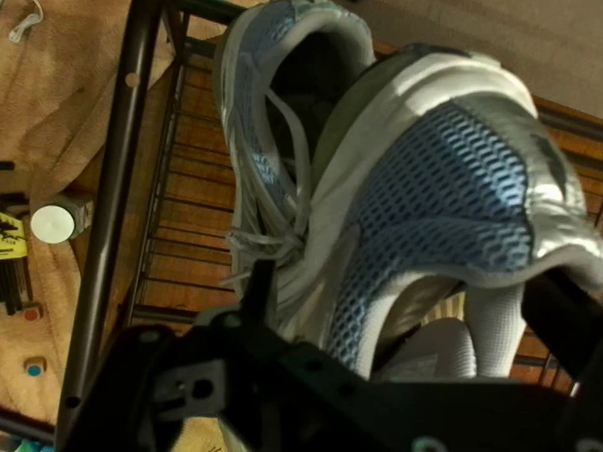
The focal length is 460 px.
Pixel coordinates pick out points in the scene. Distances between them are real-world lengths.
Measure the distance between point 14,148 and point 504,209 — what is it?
1.965ft

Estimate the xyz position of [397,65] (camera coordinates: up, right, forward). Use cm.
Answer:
(5.9, 3.5, 16.8)

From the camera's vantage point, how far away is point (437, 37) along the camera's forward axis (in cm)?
142.8

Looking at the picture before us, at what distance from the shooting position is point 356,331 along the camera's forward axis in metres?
0.151

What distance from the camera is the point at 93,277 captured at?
0.227m

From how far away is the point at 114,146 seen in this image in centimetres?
21.6

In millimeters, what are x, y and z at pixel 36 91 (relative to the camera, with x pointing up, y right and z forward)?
(159, -311, 550)

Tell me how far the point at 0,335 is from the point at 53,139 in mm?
265

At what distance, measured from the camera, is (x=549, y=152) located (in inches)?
5.33

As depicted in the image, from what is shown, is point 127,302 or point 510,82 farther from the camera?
point 127,302

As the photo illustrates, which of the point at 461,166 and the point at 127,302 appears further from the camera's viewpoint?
the point at 127,302

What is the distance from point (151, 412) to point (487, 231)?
9.4cm

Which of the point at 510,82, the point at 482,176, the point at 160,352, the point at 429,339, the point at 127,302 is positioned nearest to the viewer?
the point at 160,352

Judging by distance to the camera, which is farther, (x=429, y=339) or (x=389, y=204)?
(x=429, y=339)

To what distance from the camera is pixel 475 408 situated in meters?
0.087

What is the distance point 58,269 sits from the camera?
0.601m

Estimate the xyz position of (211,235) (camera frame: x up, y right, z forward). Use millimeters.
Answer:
(-13, -123, 635)

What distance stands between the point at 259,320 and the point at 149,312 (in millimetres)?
428

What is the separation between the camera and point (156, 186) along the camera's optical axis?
601 mm

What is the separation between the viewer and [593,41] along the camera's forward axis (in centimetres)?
154.0

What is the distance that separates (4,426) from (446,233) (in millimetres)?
705

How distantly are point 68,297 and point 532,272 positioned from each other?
0.618 metres

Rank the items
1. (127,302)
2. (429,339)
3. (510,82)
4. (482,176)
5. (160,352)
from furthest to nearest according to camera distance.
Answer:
(127,302) > (429,339) > (510,82) > (482,176) > (160,352)
